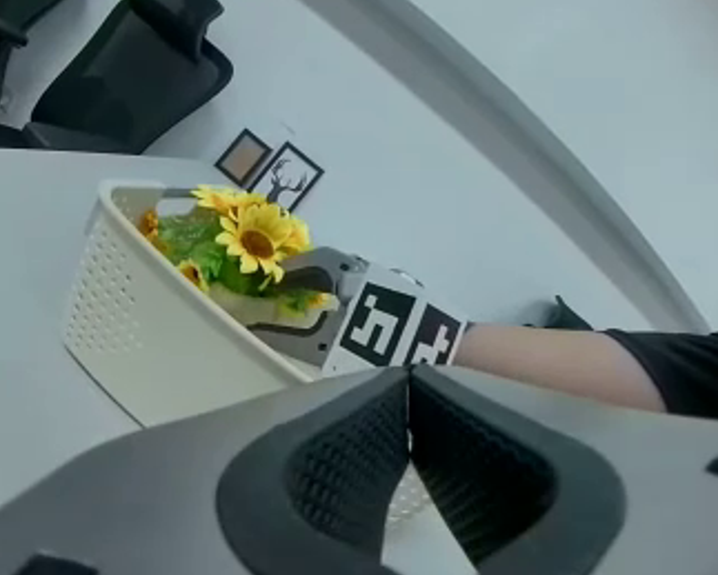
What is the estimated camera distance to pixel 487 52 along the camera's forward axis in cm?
70.7

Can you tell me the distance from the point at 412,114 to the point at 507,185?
0.384 m

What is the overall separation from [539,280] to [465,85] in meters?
0.710

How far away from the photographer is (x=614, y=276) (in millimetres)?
1073

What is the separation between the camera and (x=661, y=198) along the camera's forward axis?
2.742 ft

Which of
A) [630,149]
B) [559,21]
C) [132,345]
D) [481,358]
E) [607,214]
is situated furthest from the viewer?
[607,214]

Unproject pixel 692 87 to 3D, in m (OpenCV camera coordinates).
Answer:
(1.184, -0.653, 0.701)

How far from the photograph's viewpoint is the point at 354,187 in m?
0.978

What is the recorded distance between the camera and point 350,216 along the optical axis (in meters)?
1.008

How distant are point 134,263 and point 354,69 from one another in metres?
0.911

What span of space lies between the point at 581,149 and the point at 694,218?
1.995 ft

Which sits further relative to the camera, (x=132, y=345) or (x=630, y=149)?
(x=630, y=149)

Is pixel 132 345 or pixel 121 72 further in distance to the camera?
pixel 121 72

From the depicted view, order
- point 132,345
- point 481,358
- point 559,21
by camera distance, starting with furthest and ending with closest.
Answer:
point 559,21
point 481,358
point 132,345

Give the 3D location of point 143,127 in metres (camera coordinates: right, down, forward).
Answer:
(-0.581, -0.387, 0.754)

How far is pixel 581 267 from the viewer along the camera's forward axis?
1.059 meters

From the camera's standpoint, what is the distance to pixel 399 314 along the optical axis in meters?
0.225

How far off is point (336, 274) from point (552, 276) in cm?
103.6

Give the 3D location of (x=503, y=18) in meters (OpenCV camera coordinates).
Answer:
(0.386, -0.727, 0.673)

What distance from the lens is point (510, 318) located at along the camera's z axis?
111.9cm

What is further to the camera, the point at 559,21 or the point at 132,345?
the point at 559,21

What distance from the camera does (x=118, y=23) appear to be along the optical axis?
692 millimetres

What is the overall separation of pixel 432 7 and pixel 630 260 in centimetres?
115.5
